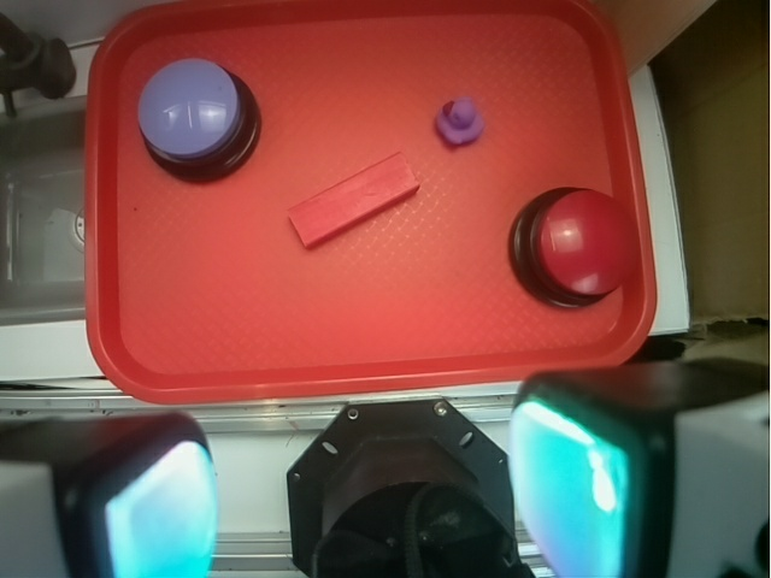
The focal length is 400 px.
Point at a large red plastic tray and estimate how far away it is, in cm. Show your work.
Position in the image: (360, 351)
Edges: (87, 205), (642, 184)
Span in the image = √((642 − 87)² + (205 − 184)²) = 555 px
Real span ≈ 40.2 cm
Depth = focal length × real span / span in the image = 400 × 40.2 / 555 = 29.0 cm
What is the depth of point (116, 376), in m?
0.269
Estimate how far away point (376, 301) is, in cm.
28.8
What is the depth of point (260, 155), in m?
0.291
